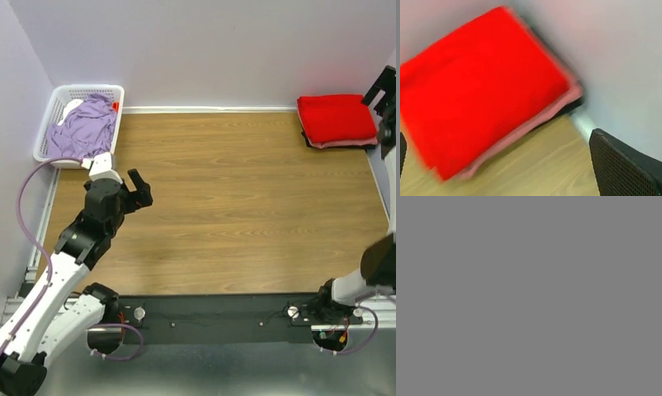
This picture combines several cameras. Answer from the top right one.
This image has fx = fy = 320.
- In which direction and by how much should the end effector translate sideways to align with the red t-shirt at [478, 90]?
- Left: 1.5 in
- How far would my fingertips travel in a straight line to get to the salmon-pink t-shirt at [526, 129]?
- 13.0 in
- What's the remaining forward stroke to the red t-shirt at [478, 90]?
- 9.1 in
